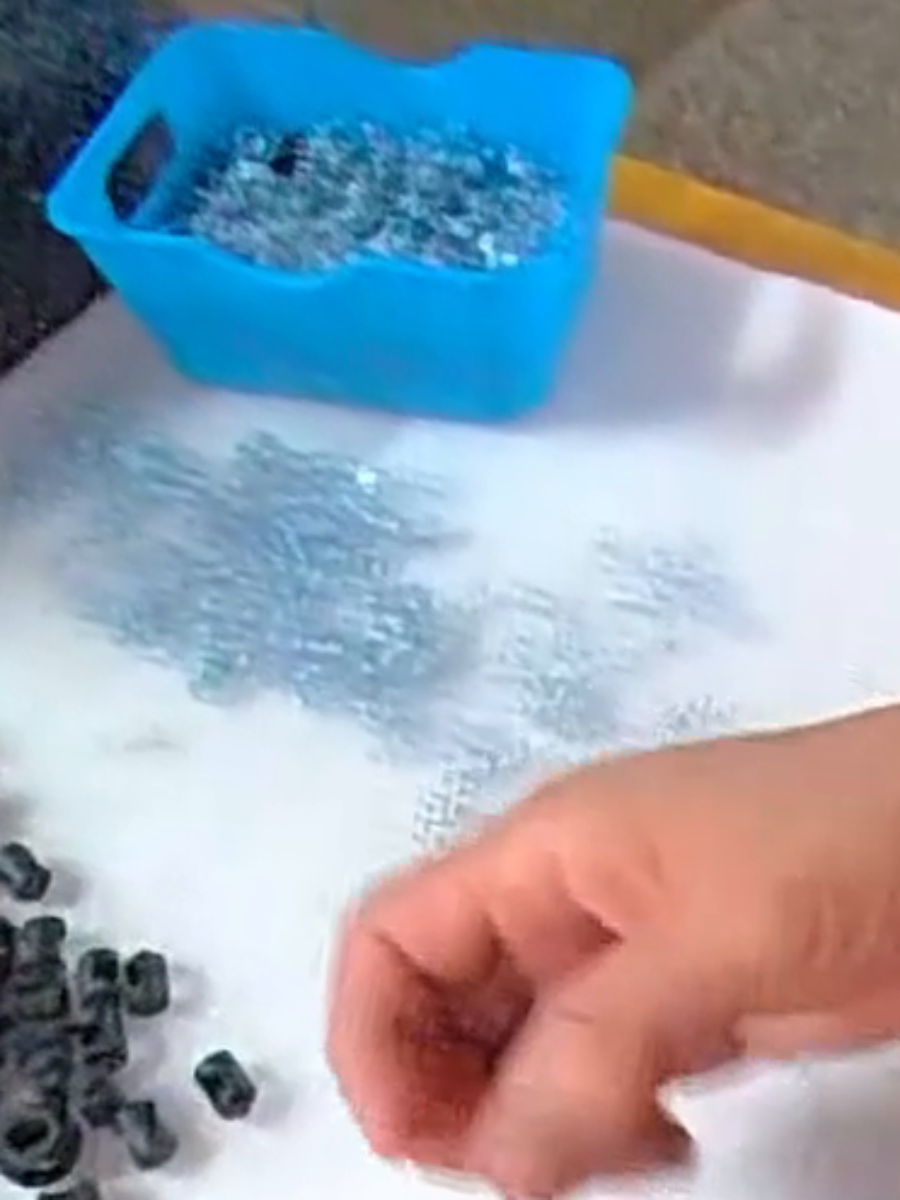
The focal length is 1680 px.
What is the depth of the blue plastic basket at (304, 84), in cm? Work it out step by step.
Edges: (48, 218), (606, 218)
Actual span ≈ 17.0 cm
Span in pixels = 606 − 48 = 558 px
Depth = focal length × actual span ÷ span in pixels = 1680 × 17.0 ÷ 558 = 51.2 cm
